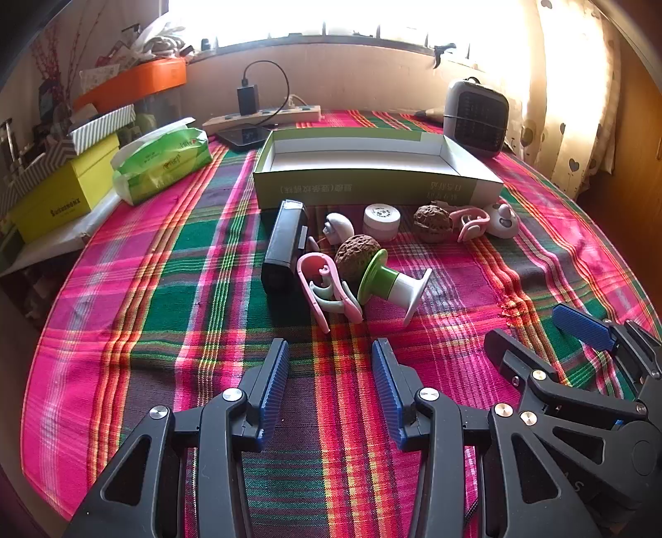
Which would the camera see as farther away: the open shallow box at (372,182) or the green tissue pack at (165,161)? That would be the green tissue pack.
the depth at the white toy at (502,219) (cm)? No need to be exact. Maybe 19 centimetres.
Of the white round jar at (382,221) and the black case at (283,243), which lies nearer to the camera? Looks like the black case.
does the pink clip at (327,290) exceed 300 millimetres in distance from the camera No.
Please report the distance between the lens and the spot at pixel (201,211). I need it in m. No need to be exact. About 0.22 metres from the camera.
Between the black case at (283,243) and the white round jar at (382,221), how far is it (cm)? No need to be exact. approx 7 centimetres
